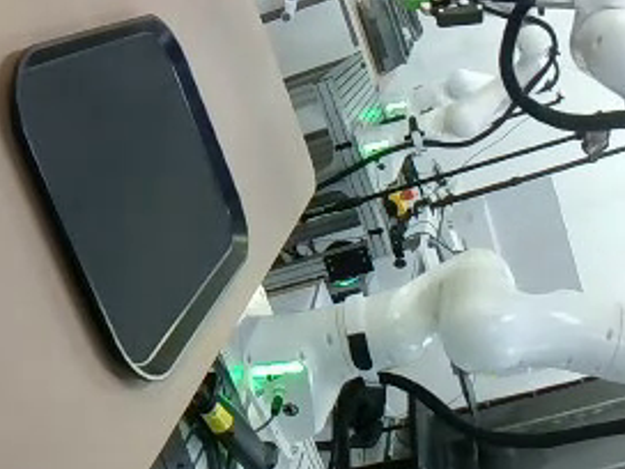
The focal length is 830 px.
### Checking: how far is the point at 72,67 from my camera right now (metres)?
Around 0.622 m.

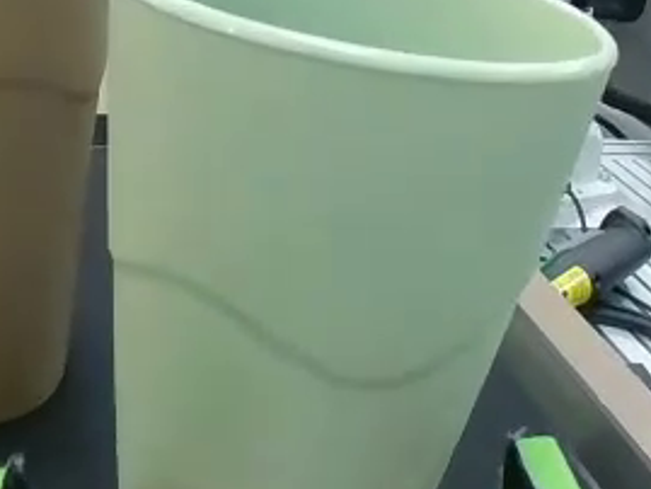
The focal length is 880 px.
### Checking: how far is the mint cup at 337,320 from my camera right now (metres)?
Around 0.130 m.

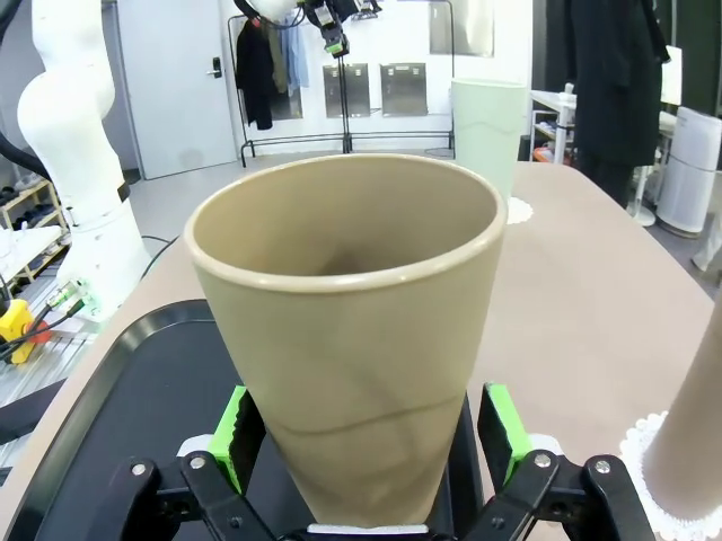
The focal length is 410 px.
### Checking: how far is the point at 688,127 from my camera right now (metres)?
Around 1.855 m.

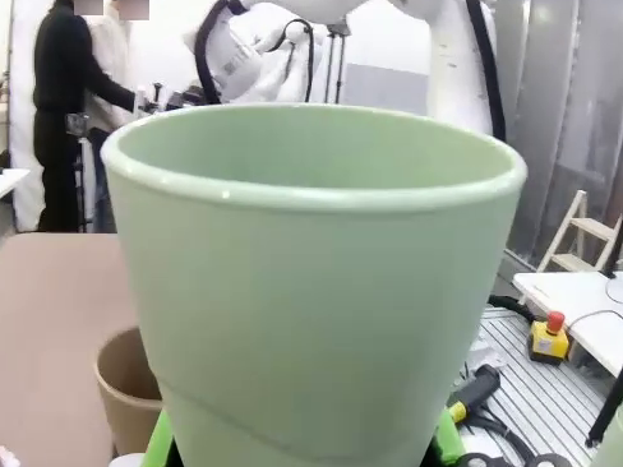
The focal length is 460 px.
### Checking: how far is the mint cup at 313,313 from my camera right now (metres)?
Around 0.060 m.

